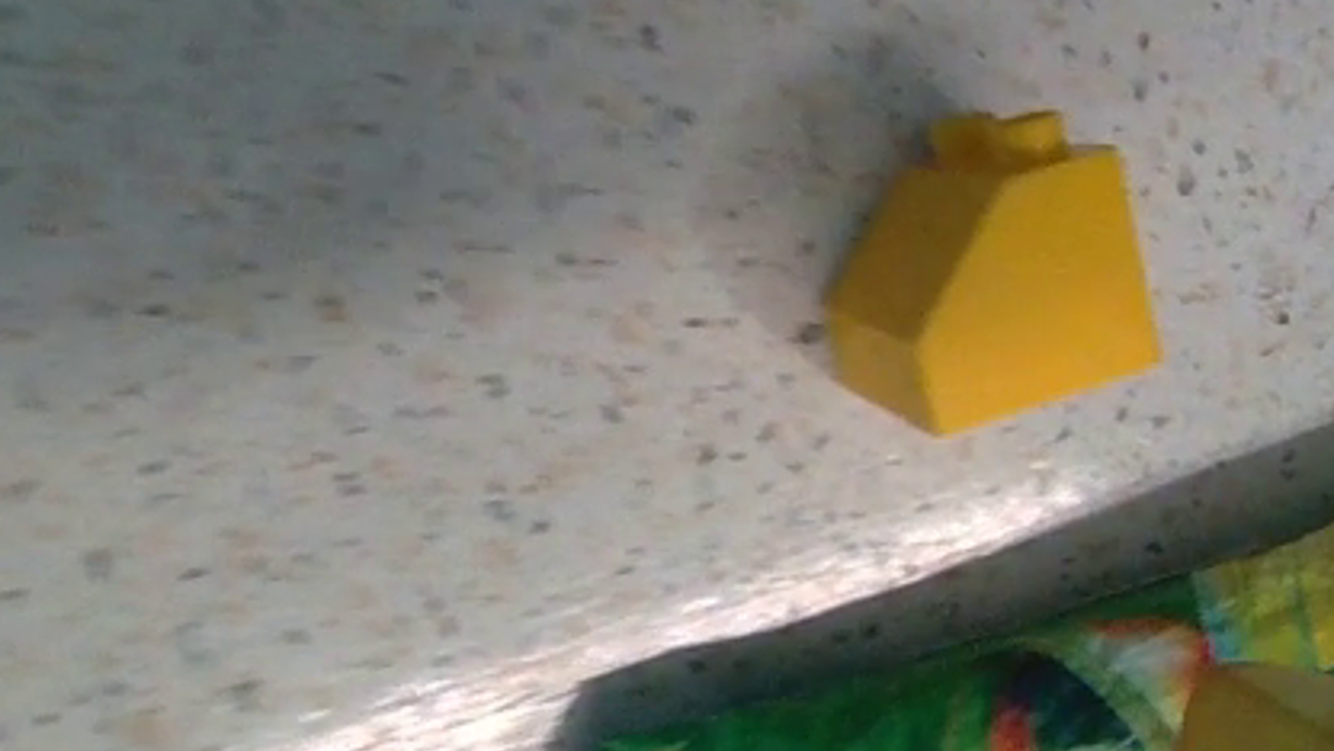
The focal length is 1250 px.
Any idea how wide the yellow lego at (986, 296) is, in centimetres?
4.0 cm.

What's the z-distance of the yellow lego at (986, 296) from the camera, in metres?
0.152 m.

